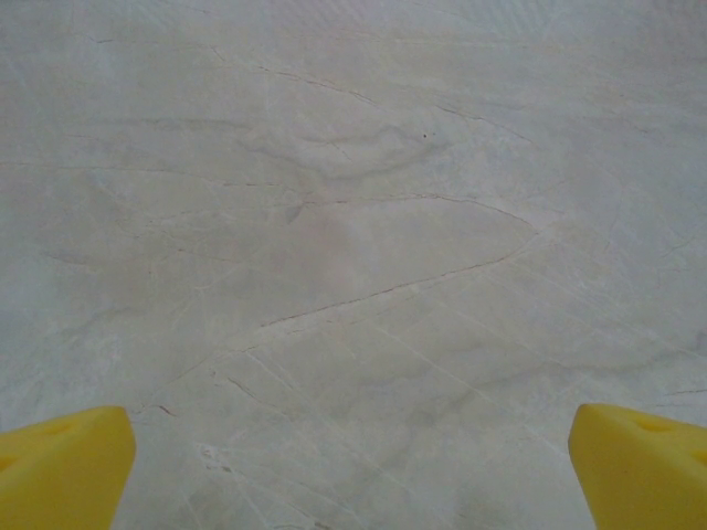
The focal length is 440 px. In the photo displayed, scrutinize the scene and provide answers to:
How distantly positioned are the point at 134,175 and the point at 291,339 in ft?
0.359

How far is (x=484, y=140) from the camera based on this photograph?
214 millimetres

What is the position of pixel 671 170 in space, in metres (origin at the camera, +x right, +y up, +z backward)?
(0.155, 0.046, -0.205)

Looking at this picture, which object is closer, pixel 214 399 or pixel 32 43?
pixel 214 399

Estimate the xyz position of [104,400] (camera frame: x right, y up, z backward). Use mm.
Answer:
(-77, -43, -137)

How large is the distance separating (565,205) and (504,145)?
4.4cm

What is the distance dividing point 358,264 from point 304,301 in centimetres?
2.6

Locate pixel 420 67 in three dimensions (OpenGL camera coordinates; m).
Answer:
(0.042, 0.114, -0.248)

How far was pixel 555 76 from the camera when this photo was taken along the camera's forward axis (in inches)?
9.73

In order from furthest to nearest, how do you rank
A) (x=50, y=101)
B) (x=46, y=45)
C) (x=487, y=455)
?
(x=46, y=45)
(x=50, y=101)
(x=487, y=455)

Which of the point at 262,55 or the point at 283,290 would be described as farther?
the point at 262,55

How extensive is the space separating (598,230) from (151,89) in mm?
230

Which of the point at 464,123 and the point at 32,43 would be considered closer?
the point at 464,123

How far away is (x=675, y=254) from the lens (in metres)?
0.177

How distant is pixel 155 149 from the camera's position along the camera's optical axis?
203 mm

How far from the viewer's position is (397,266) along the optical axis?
16.9cm

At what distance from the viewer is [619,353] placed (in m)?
0.151

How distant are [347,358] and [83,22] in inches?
10.76

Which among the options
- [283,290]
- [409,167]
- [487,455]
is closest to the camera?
[487,455]

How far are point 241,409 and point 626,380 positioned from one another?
0.423 feet

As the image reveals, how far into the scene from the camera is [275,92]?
23.1 cm

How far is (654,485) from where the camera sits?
0.075 meters

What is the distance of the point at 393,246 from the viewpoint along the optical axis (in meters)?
0.175
